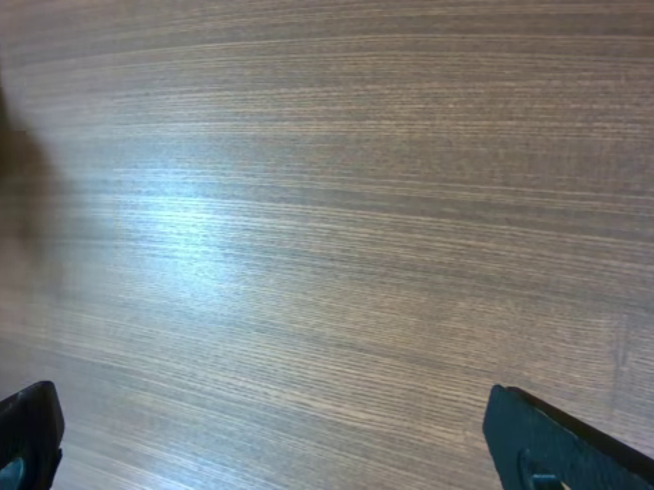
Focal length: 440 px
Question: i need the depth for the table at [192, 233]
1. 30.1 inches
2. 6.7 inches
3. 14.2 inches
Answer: 3

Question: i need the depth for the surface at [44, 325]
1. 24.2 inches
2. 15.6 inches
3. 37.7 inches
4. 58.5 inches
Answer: 2

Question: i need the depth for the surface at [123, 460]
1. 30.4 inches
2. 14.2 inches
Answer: 2

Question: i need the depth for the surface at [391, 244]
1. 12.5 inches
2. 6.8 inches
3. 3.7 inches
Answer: 1

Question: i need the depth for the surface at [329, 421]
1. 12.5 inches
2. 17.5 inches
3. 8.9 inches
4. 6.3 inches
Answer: 1

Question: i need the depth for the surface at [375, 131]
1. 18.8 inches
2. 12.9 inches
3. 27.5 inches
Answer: 2

